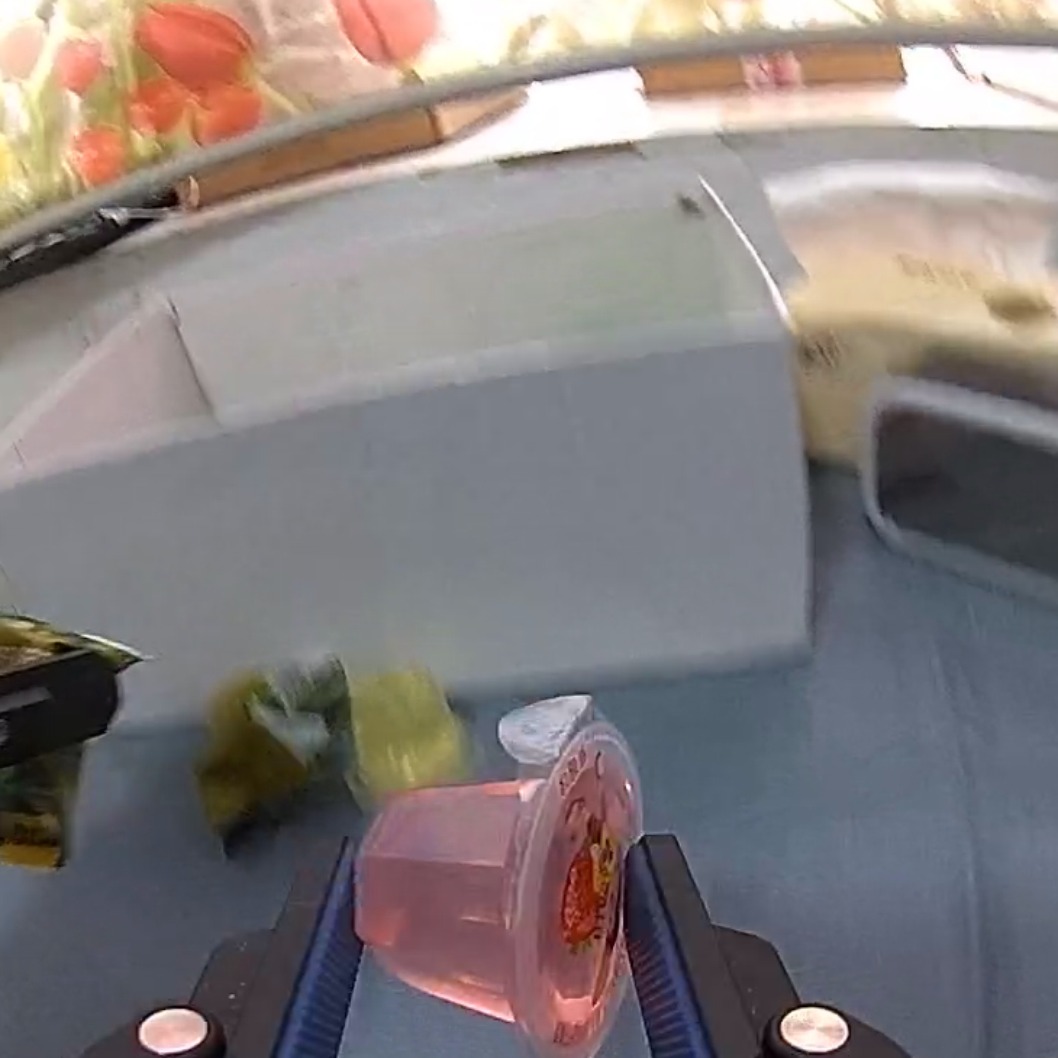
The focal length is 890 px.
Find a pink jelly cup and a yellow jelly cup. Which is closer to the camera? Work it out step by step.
Pink jelly cup: pixel (496, 900), depth ≈ 10.4 cm
Yellow jelly cup: pixel (416, 741), depth ≈ 28.0 cm
Depths: 10.4 < 28.0
Closer to the camera: pink jelly cup
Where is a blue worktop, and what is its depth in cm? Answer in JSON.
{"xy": [1010, 864], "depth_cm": 20.8}
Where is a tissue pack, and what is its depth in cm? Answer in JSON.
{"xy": [931, 284], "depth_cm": 31.9}
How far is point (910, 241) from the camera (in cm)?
31.6
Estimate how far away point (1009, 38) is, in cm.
37.2
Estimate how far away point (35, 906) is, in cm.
27.7
